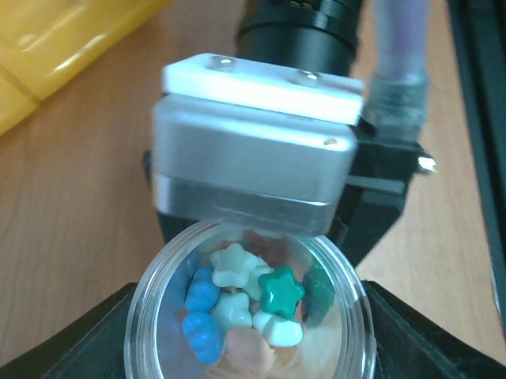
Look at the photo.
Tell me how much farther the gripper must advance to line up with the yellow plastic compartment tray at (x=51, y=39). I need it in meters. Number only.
0.132
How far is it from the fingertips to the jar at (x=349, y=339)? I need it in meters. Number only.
0.029
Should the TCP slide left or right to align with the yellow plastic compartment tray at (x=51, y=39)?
left
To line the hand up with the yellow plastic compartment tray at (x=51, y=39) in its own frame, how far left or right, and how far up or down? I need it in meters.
0.121 to the left, then 0.077 up
